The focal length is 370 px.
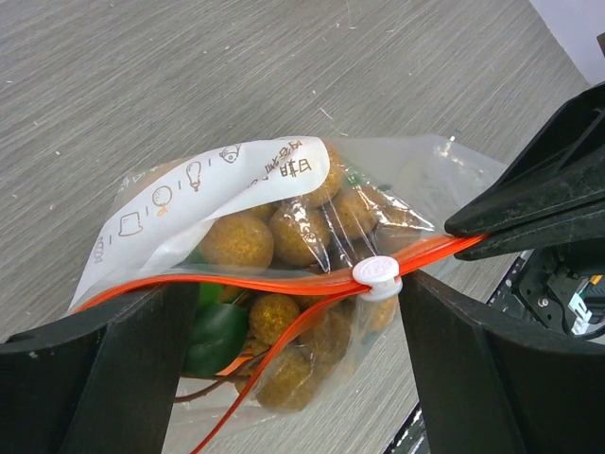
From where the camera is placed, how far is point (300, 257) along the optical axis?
14.2 cm

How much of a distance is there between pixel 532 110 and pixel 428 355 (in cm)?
48.7

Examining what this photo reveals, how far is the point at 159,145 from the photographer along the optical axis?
309 mm

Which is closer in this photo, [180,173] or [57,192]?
[180,173]

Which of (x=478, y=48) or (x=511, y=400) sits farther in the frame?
(x=478, y=48)

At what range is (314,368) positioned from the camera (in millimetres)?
153

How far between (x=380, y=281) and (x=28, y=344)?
0.092m

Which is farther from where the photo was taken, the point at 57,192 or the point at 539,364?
the point at 57,192

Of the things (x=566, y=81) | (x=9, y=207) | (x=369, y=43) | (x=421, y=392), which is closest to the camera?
(x=421, y=392)

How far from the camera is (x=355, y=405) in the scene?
13.13 inches

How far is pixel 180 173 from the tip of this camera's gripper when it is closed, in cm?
6.4

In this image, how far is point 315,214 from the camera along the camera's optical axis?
14.3cm

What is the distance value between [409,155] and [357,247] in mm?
278

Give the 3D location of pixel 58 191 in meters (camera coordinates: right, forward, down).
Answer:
(-0.185, 0.278, -0.028)

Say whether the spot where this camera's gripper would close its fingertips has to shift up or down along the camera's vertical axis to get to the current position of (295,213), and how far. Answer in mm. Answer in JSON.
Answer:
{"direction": "up", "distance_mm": 23}

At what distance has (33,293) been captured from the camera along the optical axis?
0.861 feet

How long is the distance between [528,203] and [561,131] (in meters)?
0.049

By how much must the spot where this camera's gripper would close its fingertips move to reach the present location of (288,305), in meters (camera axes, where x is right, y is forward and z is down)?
(-0.003, -0.009, 0.012)

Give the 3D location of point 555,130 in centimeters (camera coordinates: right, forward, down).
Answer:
(9.8, 14.3, -3.8)

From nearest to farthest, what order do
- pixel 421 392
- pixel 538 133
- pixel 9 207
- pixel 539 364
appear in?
pixel 539 364, pixel 421 392, pixel 538 133, pixel 9 207

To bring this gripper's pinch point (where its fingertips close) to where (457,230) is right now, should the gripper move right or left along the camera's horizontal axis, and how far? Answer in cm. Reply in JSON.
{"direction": "right", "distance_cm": 5.8}

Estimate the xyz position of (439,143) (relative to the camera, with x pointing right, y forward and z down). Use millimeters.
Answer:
(152, 413, -96)

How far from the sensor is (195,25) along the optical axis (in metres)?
0.336

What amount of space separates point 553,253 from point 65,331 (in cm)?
50.1

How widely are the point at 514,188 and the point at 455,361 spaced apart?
6.8cm

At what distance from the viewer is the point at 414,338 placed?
0.423ft

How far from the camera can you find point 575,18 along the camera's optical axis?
0.513 metres
